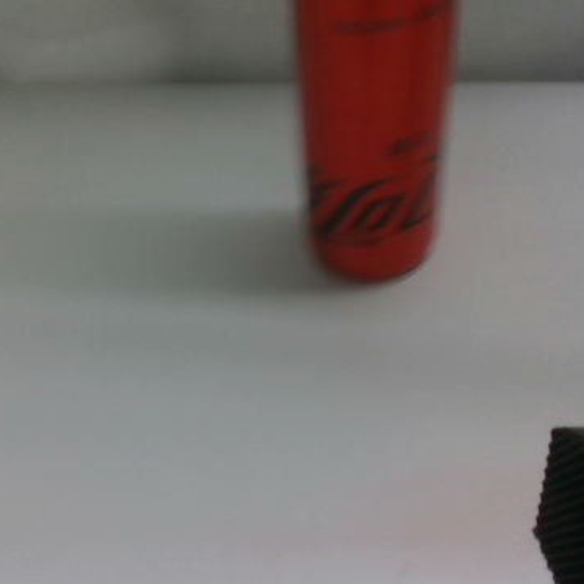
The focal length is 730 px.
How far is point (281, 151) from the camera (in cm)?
41.4
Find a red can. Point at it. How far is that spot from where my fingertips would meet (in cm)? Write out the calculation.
Where the fingertips would meet: at (245, 493), depth ≈ 11.9 cm
Red can: at (375, 42), depth ≈ 24.1 cm
Forward = object depth - fingertip depth = 24.1 - 11.9 = 12.2 cm
Right of the fingertips ≈ 5.0 cm
Down from the fingertips ≈ -11.5 cm
Total distance = √(forward² + right² + down²) = √(12.2² + 5.0² + (-11.5)²) = 17.5 cm
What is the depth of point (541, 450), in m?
0.25
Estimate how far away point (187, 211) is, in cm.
38.8
